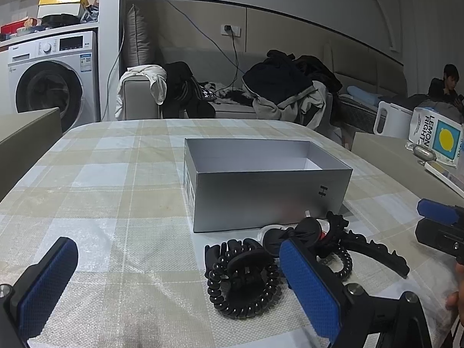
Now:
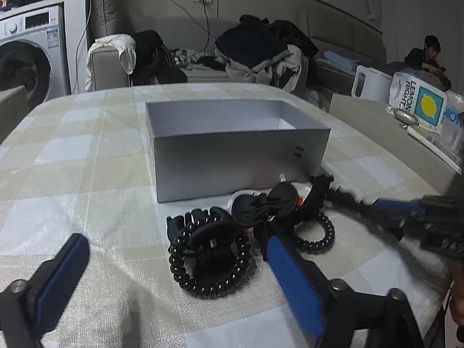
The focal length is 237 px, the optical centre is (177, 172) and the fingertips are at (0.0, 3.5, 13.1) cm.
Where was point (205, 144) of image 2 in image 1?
[243, 182]
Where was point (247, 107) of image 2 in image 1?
[277, 147]
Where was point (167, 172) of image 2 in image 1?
[205, 205]
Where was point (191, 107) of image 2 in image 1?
[226, 145]
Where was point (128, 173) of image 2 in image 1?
[165, 202]
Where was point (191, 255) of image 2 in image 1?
[226, 280]
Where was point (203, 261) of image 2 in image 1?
[237, 286]
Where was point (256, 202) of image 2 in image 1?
[284, 235]
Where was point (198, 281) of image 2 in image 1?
[231, 303]
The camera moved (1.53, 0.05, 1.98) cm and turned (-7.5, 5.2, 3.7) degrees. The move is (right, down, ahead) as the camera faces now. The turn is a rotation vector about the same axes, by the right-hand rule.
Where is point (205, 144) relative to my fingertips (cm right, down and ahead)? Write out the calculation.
Match in image 1: (243, 182)
Lens distortion: small
With the camera's turn undone = (243, 182) rotated by (7.5, -5.2, -3.7) degrees = (220, 147)
Parallax in x = 220 − 205 = 15 px
Pixels from centre = 220 − 177 = 43 px
Depth = (focal length × move right − pixels from centre × move ahead) / parallax = (237 × 1.53 − 43 × 1.98) / 15 = (362.61 − 85.14) / 15 = 277.47 / 15 = 18.5 cm
Right of the camera = (x − centre x) × depth / focal length = (205 − 177) × 18.5 / 237 = 2.2 cm
Down from the camera = (y − centre y) × depth / focal length = (144 − 172) × 18.5 / 237 = -2.2 cm
From the fingertips = (right, down, depth) − fingertips = (2.2, -2.2, 18.5) − (0.0, 3.5, 13.1) = (2.2, -5.7, 5.4) cm
Would the fingertips close on that exact spot? no
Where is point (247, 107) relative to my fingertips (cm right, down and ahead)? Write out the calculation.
Match in image 1: (277, 147)
Lens distortion: small
With the camera's turn undone = (277, 147) rotated by (7.5, -5.2, -3.7) degrees = (252, 111)
Parallax in x = 252 − 247 = 5 px, too small to triangulate
Depth ≈ 28.4 cm
Right of the camera ≈ 9.0 cm
Down from the camera ≈ -8.2 cm
From the fingertips = (right, down, depth) − fingertips = (9.0, -8.2, 28.4) − (0.0, 3.5, 13.1) = (9.0, -11.7, 15.3) cm
Would the fingertips close on that exact spot? no
